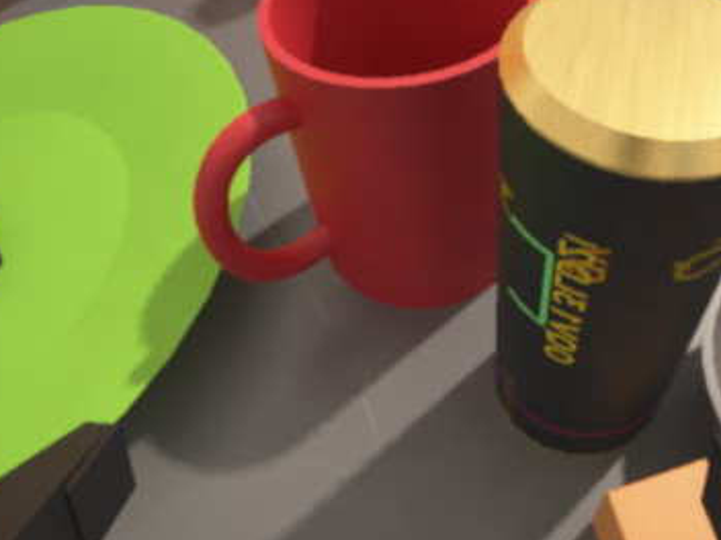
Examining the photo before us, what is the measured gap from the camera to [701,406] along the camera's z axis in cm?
21.5

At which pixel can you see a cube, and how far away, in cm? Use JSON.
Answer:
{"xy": [658, 536], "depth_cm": 16.9}

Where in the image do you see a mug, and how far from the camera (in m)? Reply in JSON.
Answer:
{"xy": [382, 138], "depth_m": 0.183}

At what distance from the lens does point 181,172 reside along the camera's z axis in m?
0.286

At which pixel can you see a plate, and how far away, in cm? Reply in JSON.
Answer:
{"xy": [33, 340], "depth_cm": 26.3}

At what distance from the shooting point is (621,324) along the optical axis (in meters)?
0.143

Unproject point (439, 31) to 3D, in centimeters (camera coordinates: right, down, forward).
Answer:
(2.5, -7.9, 23.9)

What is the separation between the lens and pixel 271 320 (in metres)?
0.257

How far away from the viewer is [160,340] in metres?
0.233

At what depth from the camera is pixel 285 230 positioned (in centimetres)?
27.8

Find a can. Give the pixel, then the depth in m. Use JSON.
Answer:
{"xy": [621, 195], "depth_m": 0.112}

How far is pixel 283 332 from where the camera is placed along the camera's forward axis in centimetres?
25.3

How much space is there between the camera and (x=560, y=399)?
18.1 cm
